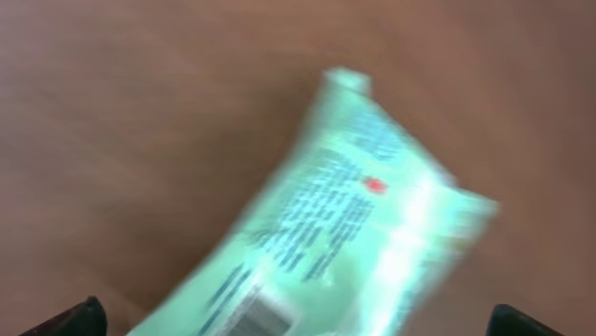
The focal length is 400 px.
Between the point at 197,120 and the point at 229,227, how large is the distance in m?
0.038

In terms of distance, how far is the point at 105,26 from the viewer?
0.121m

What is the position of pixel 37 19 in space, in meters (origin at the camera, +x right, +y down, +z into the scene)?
(-0.073, -0.042, 0.111)

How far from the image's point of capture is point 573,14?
1.031 ft

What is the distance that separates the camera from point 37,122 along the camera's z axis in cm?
10.9

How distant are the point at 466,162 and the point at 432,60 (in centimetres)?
5.9

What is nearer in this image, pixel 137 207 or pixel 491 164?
pixel 137 207

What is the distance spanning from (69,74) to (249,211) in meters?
0.071

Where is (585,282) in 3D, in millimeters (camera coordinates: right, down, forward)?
(214, 85, 292)

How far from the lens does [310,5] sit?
166mm

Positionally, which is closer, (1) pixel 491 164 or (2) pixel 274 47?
(2) pixel 274 47

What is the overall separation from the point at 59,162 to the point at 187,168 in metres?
0.037

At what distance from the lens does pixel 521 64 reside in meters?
0.263

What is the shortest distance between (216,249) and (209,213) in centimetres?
1.2

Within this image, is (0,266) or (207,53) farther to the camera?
(207,53)

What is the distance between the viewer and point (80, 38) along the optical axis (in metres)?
0.117

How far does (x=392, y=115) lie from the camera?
0.617 ft

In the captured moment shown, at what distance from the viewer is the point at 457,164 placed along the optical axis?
0.702ft

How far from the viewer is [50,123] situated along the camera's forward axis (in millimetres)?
111

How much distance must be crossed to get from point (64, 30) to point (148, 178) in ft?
0.160

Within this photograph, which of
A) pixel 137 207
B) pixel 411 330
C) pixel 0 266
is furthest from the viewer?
pixel 411 330

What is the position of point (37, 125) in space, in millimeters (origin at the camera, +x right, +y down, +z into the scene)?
(-72, -12, 109)

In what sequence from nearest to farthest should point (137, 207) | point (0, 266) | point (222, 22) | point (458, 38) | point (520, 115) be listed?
point (0, 266) < point (137, 207) < point (222, 22) < point (458, 38) < point (520, 115)
